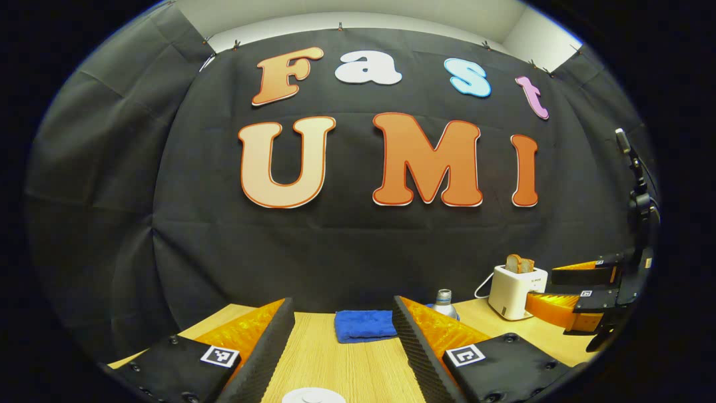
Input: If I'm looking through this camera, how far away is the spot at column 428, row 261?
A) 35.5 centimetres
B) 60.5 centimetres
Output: B
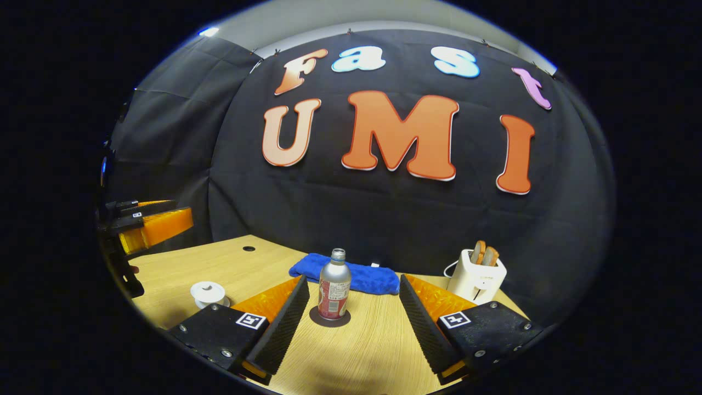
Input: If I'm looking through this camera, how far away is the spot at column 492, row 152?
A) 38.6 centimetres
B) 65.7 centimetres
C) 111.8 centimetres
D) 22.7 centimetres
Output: A
